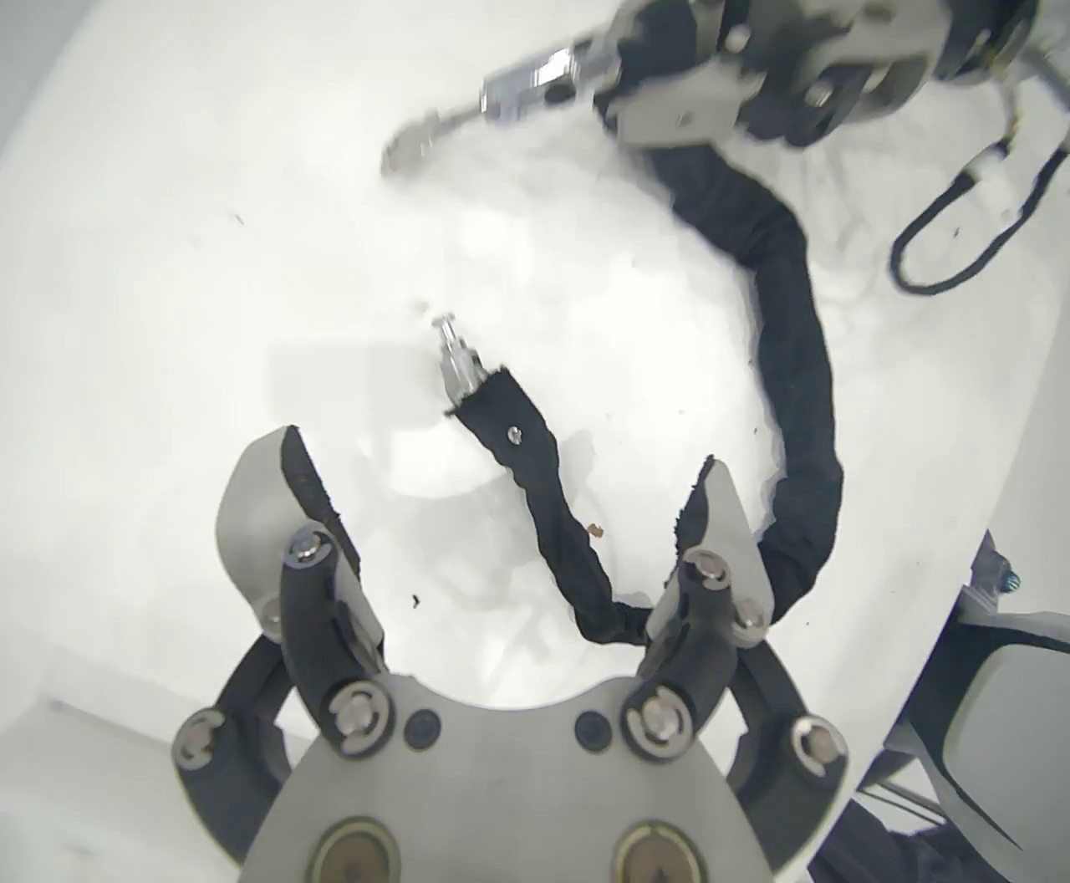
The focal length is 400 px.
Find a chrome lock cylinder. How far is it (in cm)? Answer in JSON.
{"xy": [527, 79], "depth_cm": 14.0}
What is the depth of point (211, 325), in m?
0.160
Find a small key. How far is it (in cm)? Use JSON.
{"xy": [410, 145], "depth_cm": 16.8}
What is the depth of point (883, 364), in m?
0.227
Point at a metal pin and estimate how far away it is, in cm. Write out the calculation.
Location: (450, 354)
Opposite edges: (432, 322), (473, 393)
Apparent size = √((473 - 432)² + (393 - 322)²) = 82 px
Physical size ≈ 3.6 cm
Distance from the camera = focal length · physical size / apparent size = 400 · 3.6 / 82 = 17.6 cm
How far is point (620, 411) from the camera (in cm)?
19.8
